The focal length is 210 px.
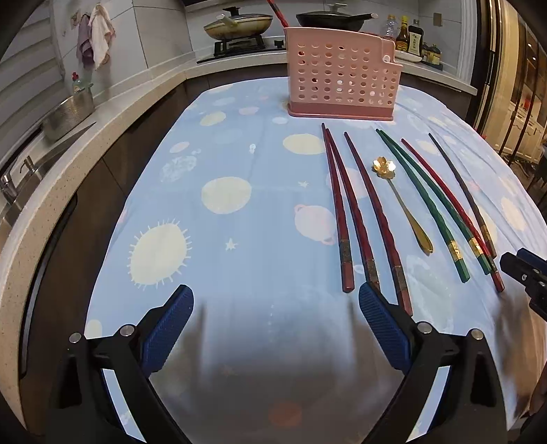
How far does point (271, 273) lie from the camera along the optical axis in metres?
0.149

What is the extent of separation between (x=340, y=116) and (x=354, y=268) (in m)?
0.254

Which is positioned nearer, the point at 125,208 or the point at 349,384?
the point at 349,384

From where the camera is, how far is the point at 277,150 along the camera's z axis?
24.4 centimetres

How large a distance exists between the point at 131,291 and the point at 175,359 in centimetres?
7.1

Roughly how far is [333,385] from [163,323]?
0.101m

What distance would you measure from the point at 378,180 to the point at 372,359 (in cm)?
17.0

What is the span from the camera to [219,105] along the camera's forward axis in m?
0.374

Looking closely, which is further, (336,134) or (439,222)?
(336,134)

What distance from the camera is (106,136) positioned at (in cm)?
28.5

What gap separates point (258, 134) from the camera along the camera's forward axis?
0.904ft

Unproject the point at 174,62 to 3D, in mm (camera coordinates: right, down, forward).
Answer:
(-465, -748, 712)

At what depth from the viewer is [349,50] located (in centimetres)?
21.3

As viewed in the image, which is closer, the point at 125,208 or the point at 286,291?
the point at 286,291

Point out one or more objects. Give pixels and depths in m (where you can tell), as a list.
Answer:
- sink [25, 190]
- gold flower spoon [400, 200]: 0.183 m
- pink perforated utensil holder [341, 81]: 0.256 m
- blue planet-print cloth [239, 178]: 0.215 m

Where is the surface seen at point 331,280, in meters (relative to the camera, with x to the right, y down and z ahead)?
(0.040, 0.041, 0.142)

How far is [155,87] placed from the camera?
0.433m

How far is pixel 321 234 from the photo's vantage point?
166 mm
